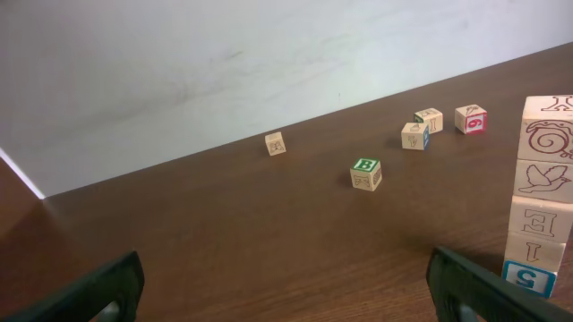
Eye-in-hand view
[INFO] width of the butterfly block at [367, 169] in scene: 3.9 cm.
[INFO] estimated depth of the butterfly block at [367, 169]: 37.1 cm.
